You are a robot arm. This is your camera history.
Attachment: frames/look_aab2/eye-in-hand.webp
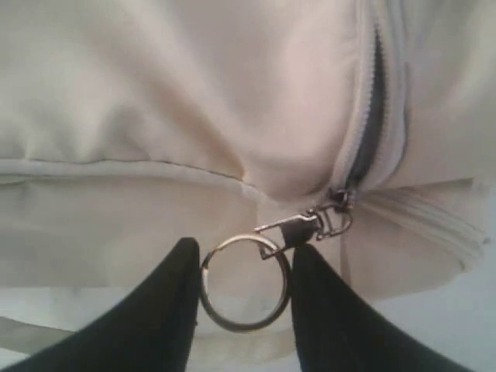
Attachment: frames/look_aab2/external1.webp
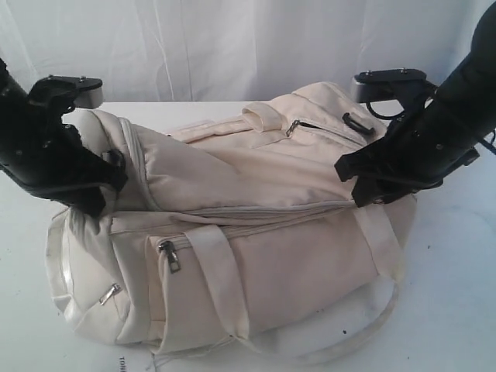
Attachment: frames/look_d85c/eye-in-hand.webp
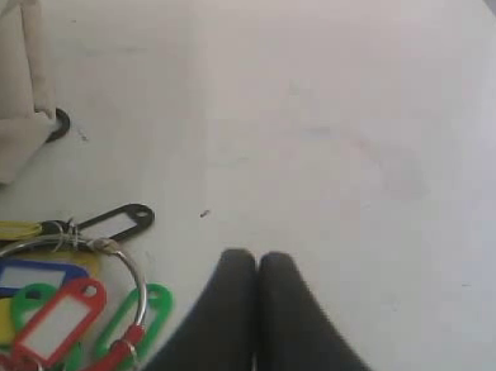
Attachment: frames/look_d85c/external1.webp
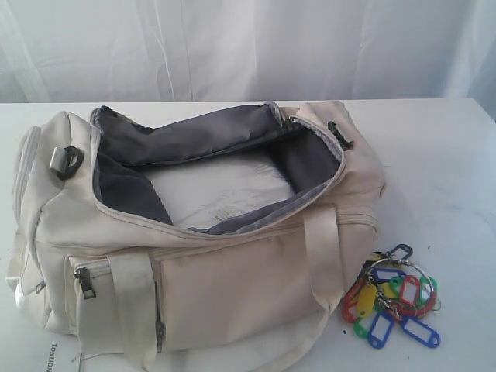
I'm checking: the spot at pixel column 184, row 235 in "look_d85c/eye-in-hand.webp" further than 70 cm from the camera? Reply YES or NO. NO
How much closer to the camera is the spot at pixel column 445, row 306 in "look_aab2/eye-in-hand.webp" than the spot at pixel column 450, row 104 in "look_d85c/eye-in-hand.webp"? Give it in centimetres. 20.9 cm
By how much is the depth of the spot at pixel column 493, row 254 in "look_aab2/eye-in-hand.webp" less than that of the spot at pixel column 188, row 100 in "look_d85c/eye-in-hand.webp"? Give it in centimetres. 20.5 cm
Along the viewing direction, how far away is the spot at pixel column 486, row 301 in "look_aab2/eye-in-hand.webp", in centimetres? approximately 24.1 cm
